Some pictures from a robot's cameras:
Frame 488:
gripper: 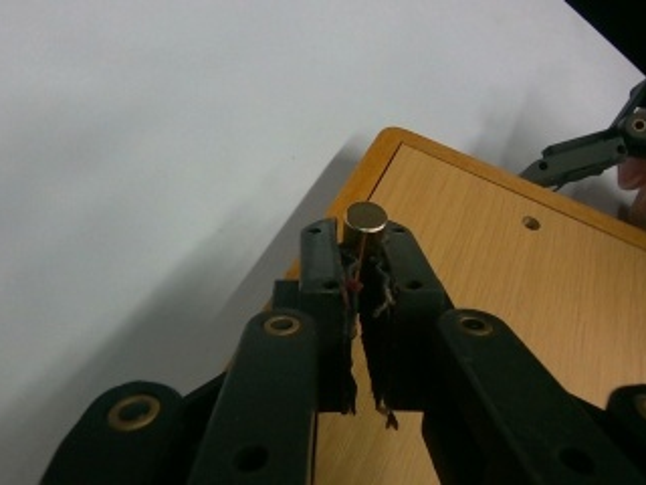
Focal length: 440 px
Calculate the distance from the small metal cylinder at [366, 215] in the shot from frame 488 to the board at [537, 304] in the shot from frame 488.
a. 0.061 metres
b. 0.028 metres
a

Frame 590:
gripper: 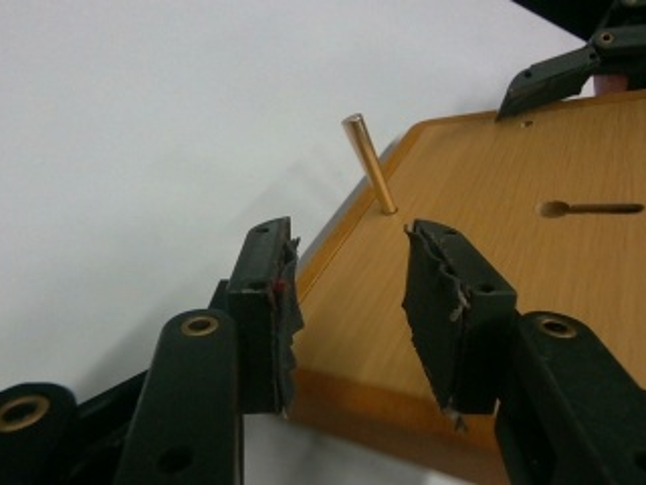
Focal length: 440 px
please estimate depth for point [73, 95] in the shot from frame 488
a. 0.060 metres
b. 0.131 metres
b

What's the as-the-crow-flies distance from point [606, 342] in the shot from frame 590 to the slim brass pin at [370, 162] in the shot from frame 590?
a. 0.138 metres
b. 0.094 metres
b

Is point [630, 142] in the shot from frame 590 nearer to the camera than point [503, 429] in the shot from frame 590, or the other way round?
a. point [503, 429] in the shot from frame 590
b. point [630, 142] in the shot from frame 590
a

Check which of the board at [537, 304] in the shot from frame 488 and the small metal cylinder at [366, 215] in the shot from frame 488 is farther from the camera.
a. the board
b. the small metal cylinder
a

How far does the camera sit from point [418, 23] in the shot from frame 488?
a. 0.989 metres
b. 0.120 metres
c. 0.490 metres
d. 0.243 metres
d

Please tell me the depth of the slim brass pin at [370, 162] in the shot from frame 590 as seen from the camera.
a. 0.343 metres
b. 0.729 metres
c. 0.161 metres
c

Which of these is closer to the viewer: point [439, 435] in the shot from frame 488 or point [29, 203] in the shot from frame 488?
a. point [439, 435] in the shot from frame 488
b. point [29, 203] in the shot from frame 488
a

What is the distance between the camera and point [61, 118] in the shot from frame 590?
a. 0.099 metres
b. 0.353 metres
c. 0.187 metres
c

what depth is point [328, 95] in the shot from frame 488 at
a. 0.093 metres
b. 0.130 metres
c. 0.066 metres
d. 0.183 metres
d

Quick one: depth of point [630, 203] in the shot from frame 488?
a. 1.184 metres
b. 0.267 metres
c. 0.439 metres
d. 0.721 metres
b

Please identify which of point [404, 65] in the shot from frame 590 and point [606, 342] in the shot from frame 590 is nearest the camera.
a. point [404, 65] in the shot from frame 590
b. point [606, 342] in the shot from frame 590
b

